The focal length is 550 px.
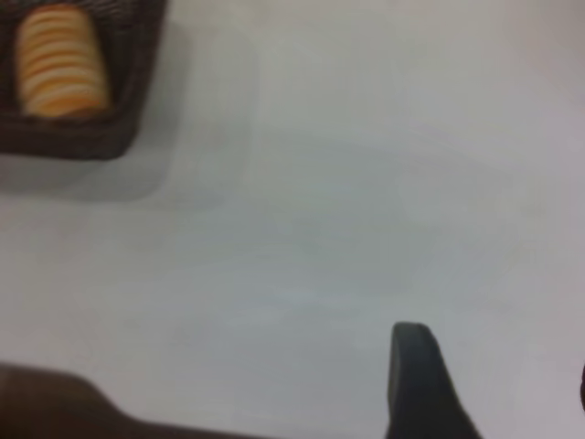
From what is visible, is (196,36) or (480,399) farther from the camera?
(196,36)

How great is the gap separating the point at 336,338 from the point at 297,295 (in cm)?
4.4

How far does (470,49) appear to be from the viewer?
1.794 feet

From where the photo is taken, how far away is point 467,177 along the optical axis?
48.5 centimetres

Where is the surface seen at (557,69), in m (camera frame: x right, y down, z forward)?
(0.260, -0.149, 0.541)

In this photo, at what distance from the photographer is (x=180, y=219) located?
455 mm

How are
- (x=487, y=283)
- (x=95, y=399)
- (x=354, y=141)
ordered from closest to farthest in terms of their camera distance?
(x=95, y=399) → (x=487, y=283) → (x=354, y=141)

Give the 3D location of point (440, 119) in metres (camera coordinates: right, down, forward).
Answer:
(0.139, -0.096, 0.510)

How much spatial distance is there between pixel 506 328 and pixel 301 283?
161 millimetres

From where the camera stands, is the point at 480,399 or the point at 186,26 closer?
the point at 480,399

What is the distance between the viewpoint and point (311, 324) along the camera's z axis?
16.65 inches

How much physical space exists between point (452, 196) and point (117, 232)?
0.920ft

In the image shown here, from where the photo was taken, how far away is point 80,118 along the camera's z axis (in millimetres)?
387

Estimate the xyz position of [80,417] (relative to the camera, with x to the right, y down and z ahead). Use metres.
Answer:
(-0.143, 0.134, 0.388)

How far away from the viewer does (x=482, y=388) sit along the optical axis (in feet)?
1.34

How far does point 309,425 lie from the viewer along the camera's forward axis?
393mm

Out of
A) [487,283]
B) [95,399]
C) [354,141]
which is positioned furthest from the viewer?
[354,141]

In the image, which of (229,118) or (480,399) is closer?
(480,399)

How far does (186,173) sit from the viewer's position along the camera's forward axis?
0.47 metres

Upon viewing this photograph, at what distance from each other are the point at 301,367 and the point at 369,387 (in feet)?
0.17

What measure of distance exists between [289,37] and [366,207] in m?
0.20

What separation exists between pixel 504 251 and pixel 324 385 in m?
0.18

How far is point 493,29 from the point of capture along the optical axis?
1.835 ft
